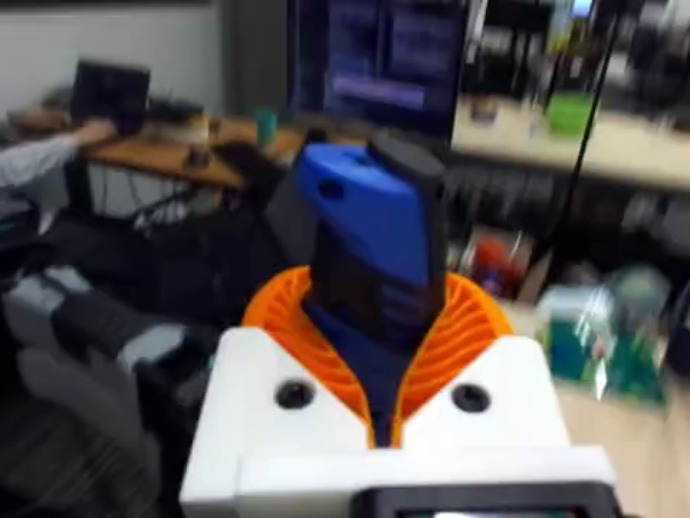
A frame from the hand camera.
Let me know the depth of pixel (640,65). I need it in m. Estimated at 4.08 m.
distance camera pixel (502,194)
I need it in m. It's 2.71 m away.
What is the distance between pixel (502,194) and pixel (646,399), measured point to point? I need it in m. It comes to 2.15 m.
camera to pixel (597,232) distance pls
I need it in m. 1.97 m or so.
